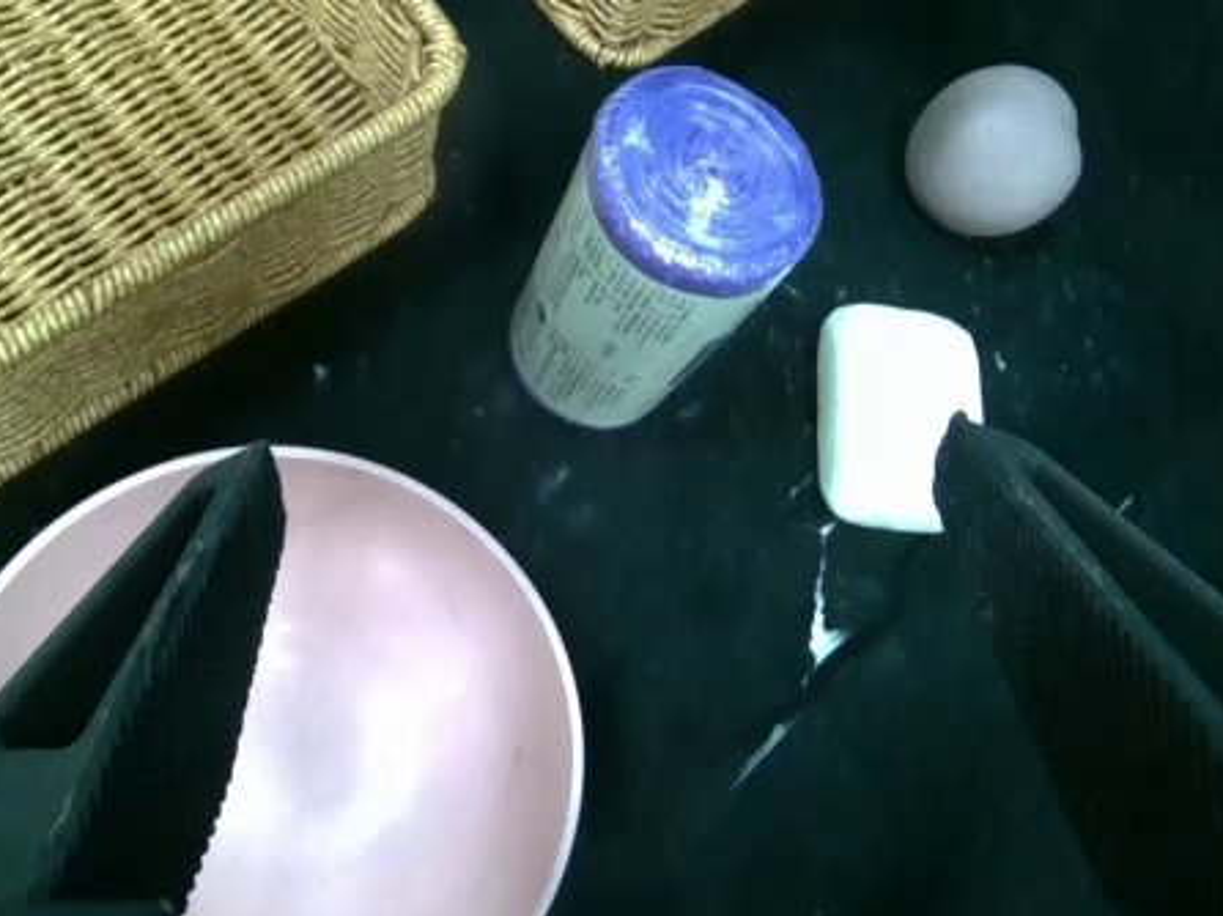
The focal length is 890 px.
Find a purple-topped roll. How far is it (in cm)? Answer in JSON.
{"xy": [692, 209], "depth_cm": 22.0}
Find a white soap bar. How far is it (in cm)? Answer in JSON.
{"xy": [898, 366], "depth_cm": 33.5}
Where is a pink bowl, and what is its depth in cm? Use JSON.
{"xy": [398, 821], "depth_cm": 26.8}
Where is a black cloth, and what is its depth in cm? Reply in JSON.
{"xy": [1196, 319], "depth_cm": 40.3}
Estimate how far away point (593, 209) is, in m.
0.227
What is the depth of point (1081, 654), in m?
0.090
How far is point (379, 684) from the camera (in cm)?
27.9
